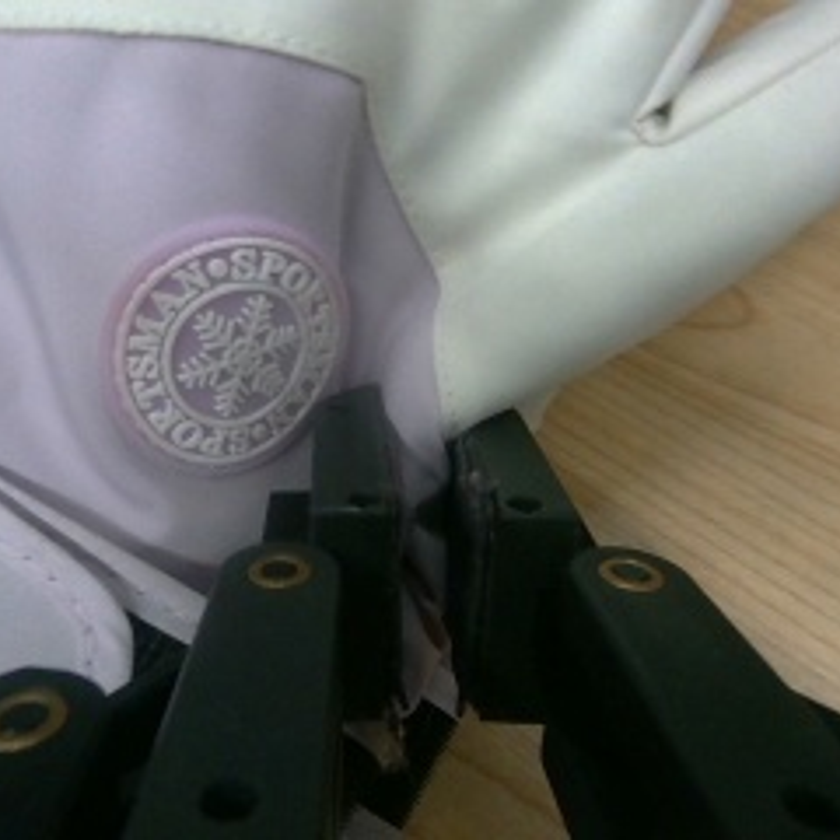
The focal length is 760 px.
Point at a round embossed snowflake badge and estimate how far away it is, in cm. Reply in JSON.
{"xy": [229, 334], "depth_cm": 8.6}
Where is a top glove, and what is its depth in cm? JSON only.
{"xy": [190, 215], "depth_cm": 8.1}
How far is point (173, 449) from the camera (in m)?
0.086
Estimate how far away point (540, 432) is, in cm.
13.8
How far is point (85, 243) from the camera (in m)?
0.081
